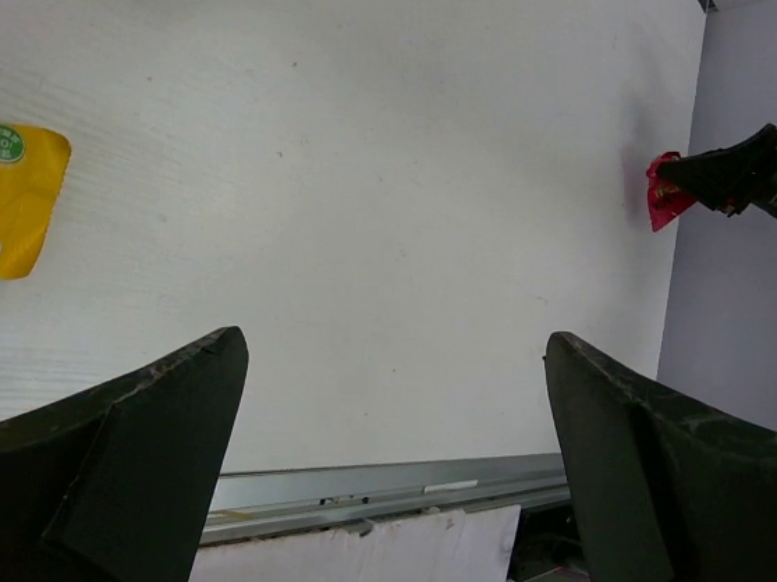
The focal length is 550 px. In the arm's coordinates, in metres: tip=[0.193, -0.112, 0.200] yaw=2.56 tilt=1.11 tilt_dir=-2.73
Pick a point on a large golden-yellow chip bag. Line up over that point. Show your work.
Large golden-yellow chip bag: pixel (22, 159)
Going straight down, the gripper lands at: (134, 303)
Error right in the picture ≈ -0.051 m
Error up in the picture ≈ 0.062 m
Picture right, in the arm's axes = (cos(yaw), sin(yaw)) = (cos(2.56), sin(2.56)) = (-0.836, 0.549)
Picture up, in the arm's axes = (-sin(yaw), cos(yaw)) = (-0.549, -0.836)
Move = error right · picture right + error up · picture up = -0.051 · (-0.836, 0.549) + 0.062 · (-0.549, -0.836) = (0.009, -0.080) m
Goal = tip + move = (0.193, -0.112) + (0.009, -0.080) = (0.202, -0.192) m
Distance to move = √(0.009² + (-0.080)²) = 0.081 m
Already lined up (within 0.02 m)? 0.081 ≥ 0.02, so no
